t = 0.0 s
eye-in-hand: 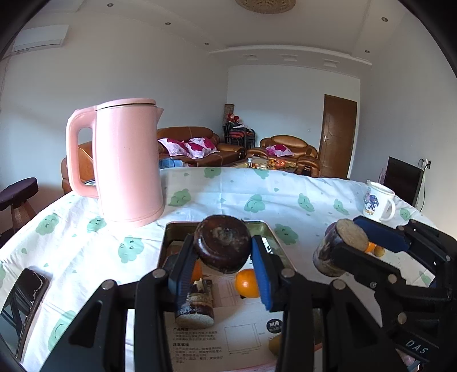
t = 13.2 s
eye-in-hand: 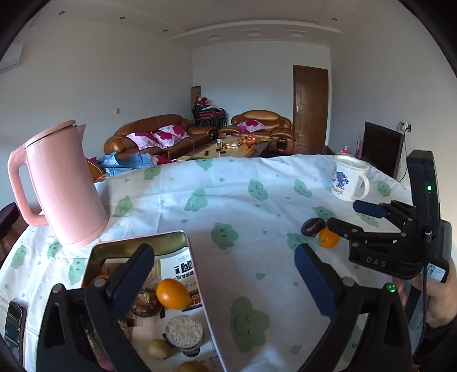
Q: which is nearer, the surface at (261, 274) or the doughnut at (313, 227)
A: Out of the surface at (261, 274) and the doughnut at (313, 227), closest to the camera is the surface at (261, 274).
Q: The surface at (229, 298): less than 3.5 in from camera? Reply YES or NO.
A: NO.
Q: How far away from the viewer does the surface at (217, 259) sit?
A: The distance from the camera to the surface at (217, 259) is 9.6 in.
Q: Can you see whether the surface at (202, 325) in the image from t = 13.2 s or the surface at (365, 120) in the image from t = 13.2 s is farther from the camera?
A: From the camera's viewpoint, the farther of the surface at (202, 325) in the image from t = 13.2 s and the surface at (365, 120) in the image from t = 13.2 s is the surface at (365, 120) in the image from t = 13.2 s.
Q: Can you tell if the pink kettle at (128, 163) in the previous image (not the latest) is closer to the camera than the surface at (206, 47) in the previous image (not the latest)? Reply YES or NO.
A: YES.
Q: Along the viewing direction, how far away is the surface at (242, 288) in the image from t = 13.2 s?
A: Measured from the camera, the surface at (242, 288) in the image from t = 13.2 s is 7.8 in away.
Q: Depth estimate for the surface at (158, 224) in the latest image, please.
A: The estimated depth of the surface at (158, 224) in the latest image from the camera is 12.3 in.
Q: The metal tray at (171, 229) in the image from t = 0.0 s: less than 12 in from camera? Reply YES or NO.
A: YES.
